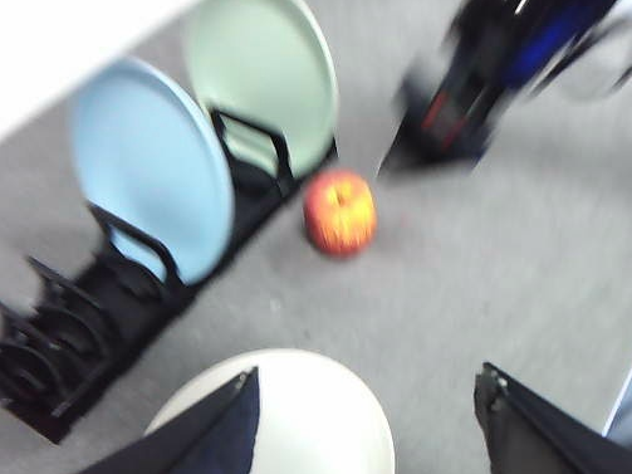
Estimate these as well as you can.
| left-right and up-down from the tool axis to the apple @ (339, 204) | 2.8 cm to the left and 5.9 cm down. |
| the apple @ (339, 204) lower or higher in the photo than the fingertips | Higher. |
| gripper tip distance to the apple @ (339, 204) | 41.2 cm. |
